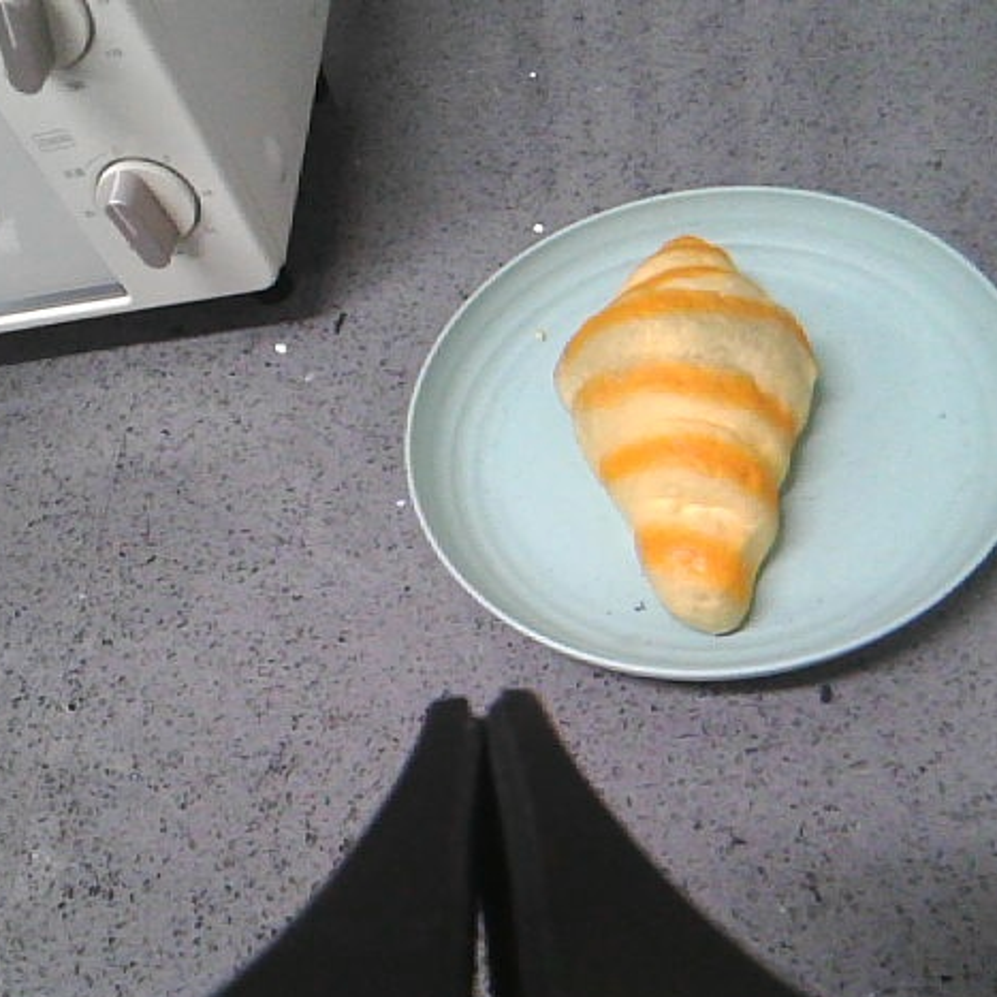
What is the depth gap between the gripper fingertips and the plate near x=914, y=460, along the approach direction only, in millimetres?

217 millimetres forward.

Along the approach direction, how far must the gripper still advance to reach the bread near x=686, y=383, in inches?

Around 8.4 inches to go.

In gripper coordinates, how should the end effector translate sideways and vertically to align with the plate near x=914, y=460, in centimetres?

Shift 13.7 centimetres right and 3.8 centimetres down.

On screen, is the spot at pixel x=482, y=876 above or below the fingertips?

The spot at pixel x=482, y=876 appears below the fingertips in the photo.

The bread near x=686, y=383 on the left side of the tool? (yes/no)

no

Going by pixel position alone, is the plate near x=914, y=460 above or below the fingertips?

In the image, the plate near x=914, y=460 is above the fingertips.

